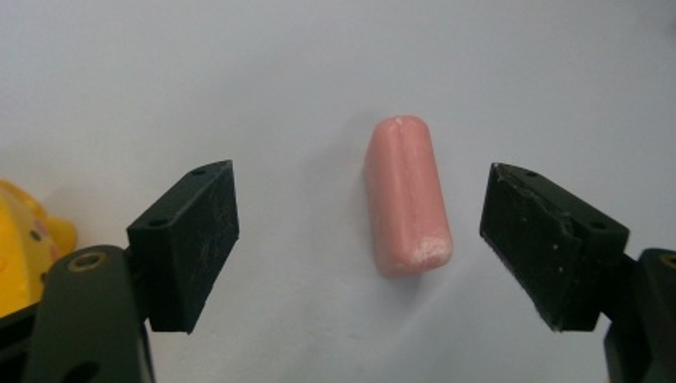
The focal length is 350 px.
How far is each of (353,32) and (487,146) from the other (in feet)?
0.418

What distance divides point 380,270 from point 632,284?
0.133 metres

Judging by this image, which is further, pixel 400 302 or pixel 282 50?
pixel 282 50

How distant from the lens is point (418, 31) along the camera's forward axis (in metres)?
0.258

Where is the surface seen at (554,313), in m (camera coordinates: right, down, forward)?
(0.049, 0.028, 0.077)

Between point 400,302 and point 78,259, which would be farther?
point 400,302

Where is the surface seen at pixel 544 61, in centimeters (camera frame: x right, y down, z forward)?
(15.4, -9.6, 25.4)

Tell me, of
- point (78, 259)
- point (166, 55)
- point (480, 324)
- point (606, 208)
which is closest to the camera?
point (78, 259)

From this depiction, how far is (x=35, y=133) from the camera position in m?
0.222

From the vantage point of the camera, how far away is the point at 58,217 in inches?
7.64

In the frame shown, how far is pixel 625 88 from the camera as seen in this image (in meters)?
0.250

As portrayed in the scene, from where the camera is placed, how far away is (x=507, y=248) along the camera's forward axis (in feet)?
0.307

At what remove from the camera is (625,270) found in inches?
2.73

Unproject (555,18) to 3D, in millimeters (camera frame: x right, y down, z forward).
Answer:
(170, -134, 266)

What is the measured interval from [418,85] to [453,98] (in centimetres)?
2.6

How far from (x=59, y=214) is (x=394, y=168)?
199 millimetres

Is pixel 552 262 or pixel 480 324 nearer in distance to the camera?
pixel 552 262

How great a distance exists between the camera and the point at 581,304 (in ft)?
0.243

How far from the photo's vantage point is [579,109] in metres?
0.242

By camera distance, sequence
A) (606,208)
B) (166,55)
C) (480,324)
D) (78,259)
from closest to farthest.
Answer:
(78,259) < (480,324) < (606,208) < (166,55)

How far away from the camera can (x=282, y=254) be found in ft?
0.666

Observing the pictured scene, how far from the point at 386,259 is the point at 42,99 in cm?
25.0

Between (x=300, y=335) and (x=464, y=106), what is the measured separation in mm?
183
